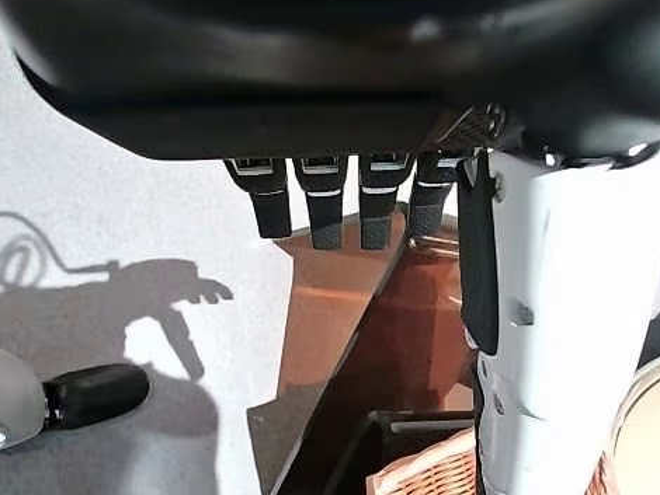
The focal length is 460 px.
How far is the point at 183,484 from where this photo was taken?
542 millimetres

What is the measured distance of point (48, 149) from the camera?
557 mm

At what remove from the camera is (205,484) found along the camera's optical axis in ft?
1.81

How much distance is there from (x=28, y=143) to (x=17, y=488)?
0.38 m

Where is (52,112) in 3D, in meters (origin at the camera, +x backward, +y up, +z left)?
(-0.568, 0.160, 0.331)

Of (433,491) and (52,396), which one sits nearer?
(433,491)

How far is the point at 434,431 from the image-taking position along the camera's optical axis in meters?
0.37

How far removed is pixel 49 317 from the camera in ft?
1.71

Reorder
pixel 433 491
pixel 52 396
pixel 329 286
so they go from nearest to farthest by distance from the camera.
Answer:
1. pixel 433 491
2. pixel 52 396
3. pixel 329 286

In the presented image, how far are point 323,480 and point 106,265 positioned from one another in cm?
36.8

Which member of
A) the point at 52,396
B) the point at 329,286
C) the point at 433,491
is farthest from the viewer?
the point at 329,286

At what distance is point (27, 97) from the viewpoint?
56.2 centimetres

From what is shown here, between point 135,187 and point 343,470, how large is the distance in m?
0.43

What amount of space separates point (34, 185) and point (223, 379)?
321 millimetres

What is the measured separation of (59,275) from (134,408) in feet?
0.58

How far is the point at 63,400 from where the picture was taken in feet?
1.55

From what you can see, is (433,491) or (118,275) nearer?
(433,491)

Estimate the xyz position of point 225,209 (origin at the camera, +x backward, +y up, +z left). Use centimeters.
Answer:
(-64.5, 5.2, 14.5)

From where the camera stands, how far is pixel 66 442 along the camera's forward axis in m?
0.50

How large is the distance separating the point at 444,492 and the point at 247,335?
0.36 meters

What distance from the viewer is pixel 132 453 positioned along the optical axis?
526 millimetres

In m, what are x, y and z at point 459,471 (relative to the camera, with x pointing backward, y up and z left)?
(-0.329, -0.171, -0.099)

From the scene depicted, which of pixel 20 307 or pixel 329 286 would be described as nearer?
pixel 20 307
